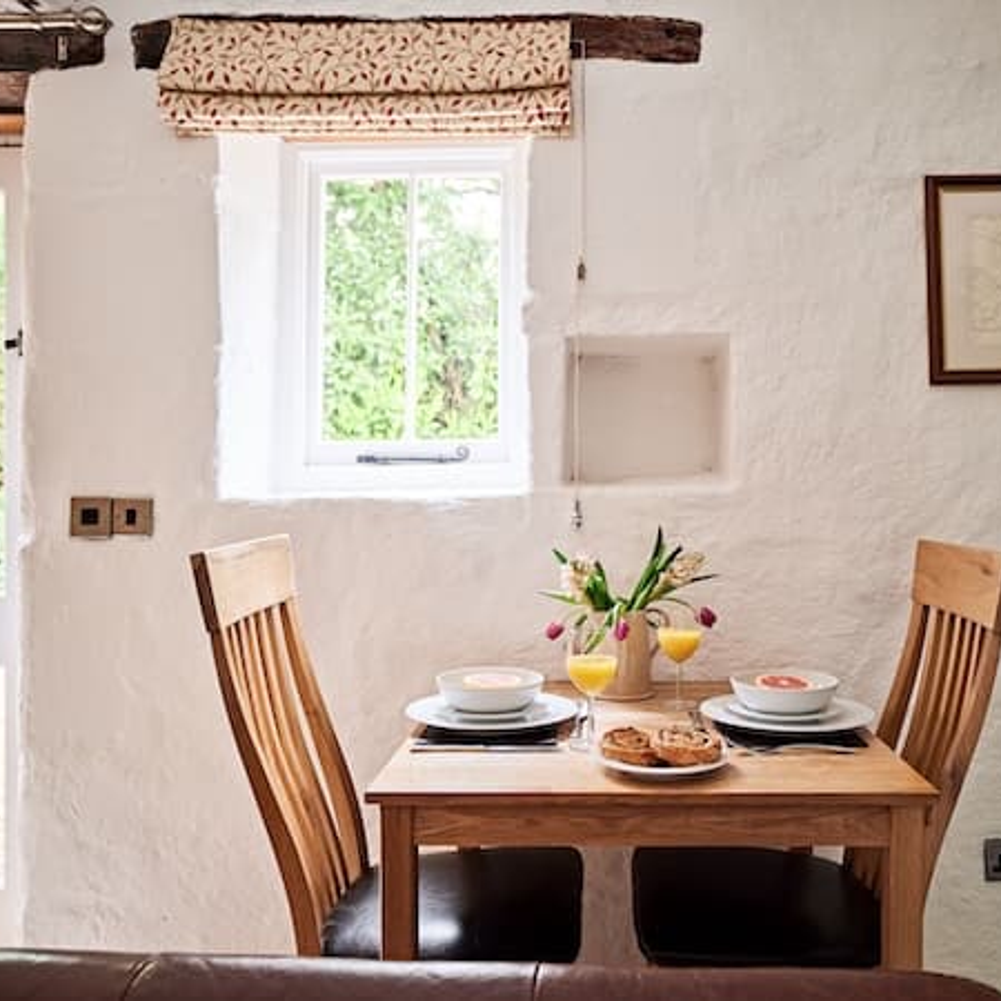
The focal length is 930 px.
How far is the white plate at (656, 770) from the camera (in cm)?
123.9
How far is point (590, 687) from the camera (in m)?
1.592
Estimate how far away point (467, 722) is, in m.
1.487
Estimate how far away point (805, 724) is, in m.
1.472
